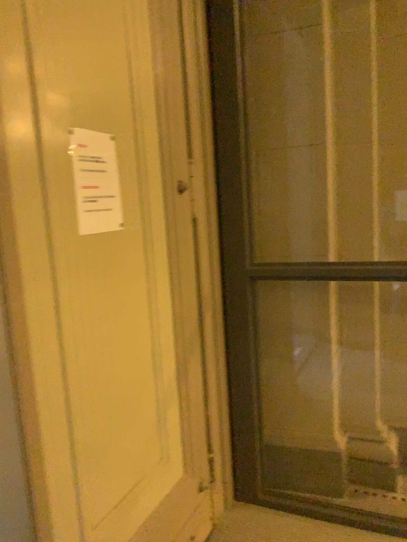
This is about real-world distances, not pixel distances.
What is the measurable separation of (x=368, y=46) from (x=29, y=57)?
173cm

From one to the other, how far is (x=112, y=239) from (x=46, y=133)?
0.41 meters

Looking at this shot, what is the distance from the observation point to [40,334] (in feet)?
3.70

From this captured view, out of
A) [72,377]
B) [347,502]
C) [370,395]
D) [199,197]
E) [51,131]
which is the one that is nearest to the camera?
[51,131]

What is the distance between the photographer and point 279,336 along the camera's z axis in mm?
2225

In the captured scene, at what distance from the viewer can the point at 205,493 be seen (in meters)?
2.04

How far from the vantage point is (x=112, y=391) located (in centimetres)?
145

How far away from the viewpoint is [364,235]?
2.20 m

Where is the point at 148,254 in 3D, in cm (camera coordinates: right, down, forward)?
(-20, -4, 163)

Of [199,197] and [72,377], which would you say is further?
[199,197]

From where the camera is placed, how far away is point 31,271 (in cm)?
111

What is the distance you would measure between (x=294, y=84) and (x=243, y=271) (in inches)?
34.6

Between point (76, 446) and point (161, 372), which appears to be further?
point (161, 372)

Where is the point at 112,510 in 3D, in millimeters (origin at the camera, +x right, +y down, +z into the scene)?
(-288, 783, 1434)

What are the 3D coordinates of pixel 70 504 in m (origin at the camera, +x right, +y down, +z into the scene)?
(-0.37, 0.66, 1.25)

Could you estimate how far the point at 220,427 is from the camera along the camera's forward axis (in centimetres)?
216

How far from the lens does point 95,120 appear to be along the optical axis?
4.51ft

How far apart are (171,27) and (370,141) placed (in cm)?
111

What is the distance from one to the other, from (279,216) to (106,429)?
1250 millimetres

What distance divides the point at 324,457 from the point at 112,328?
140 centimetres

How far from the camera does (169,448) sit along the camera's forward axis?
178cm

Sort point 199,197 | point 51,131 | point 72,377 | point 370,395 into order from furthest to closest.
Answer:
point 370,395
point 199,197
point 72,377
point 51,131

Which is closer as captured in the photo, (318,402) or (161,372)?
(161,372)
